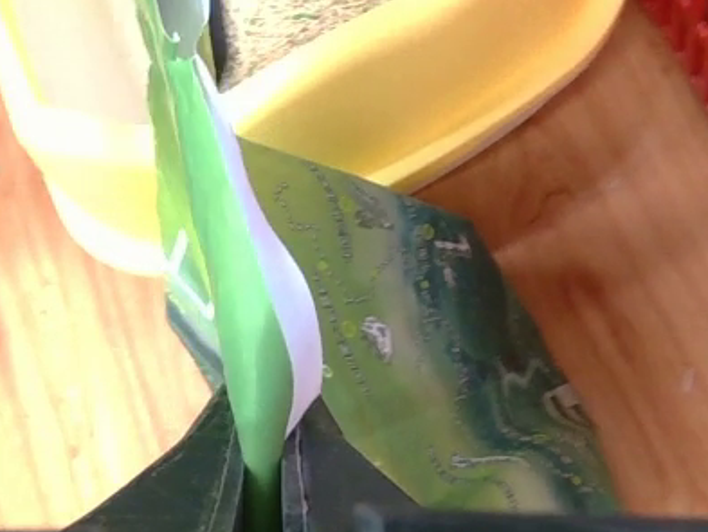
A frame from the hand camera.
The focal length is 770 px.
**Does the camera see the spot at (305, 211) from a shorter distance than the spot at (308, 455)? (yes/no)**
no

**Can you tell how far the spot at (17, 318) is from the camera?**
~45.6 centimeters

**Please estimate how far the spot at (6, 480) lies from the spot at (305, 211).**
~31.3 centimeters

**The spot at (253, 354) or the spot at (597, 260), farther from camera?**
the spot at (597, 260)

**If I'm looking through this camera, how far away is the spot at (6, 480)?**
~43.3 centimeters

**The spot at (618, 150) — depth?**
~39.6 centimeters

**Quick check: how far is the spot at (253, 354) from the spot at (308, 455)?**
~1.5 centimeters

